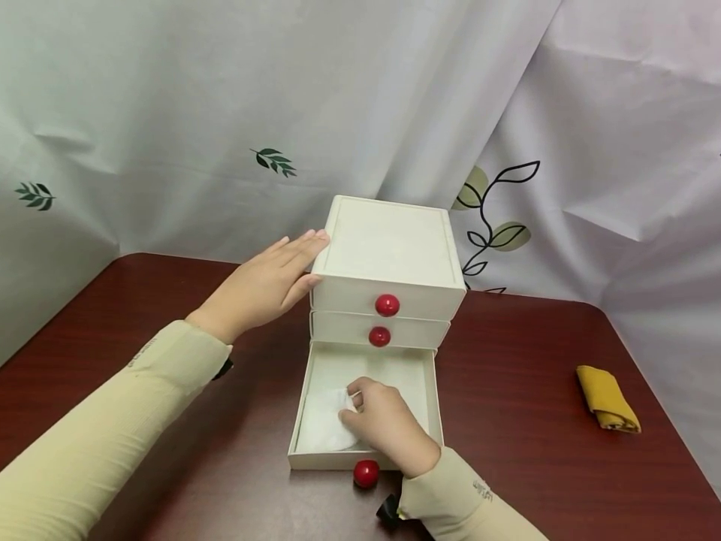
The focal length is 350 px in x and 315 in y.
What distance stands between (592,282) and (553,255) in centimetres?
11.7

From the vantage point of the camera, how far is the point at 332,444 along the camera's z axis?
1.399 ft

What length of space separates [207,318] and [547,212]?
21.95 inches

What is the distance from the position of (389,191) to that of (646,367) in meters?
0.582

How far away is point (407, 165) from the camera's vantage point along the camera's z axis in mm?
525

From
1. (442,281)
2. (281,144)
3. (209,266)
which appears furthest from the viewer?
(209,266)

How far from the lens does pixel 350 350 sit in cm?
58.6

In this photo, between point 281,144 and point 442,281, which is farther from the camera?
point 281,144

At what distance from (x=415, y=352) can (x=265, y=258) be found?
0.302m

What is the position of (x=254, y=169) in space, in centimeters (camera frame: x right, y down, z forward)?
(-15.5, -16.6, 54.1)

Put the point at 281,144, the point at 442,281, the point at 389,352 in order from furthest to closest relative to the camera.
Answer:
the point at 389,352, the point at 281,144, the point at 442,281

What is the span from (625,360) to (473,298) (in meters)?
0.313

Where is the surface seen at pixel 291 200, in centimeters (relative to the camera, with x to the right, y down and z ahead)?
(-11.3, -12.9, 59.5)

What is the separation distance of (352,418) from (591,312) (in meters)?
0.598

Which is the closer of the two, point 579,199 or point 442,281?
point 442,281

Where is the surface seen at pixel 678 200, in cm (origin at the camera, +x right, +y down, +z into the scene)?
(46.2, -11.3, 44.6)

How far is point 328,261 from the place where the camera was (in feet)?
1.406

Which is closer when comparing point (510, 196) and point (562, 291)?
point (510, 196)

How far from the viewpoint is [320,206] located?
2.002 ft

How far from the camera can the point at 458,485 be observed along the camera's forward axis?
1.083 feet

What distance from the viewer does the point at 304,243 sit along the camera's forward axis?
0.450m

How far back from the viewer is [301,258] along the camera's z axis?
1.387 feet

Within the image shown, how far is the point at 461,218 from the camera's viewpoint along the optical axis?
608 mm
